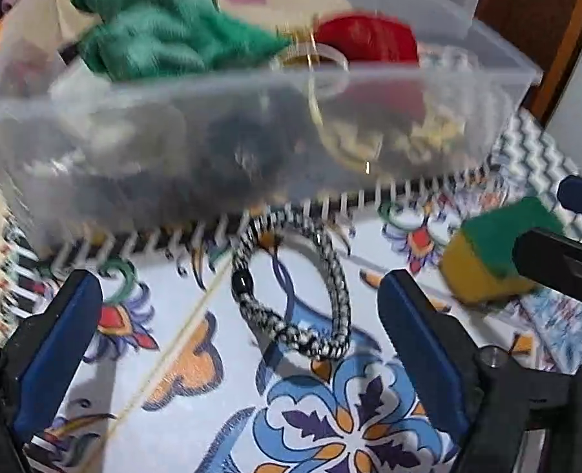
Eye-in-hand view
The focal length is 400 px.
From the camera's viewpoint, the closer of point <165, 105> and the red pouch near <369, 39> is point <165, 105>.
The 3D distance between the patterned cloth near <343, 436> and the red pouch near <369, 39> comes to 0.18m.
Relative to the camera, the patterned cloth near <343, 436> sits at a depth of 0.13m.
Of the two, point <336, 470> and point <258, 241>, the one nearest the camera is point <336, 470>.
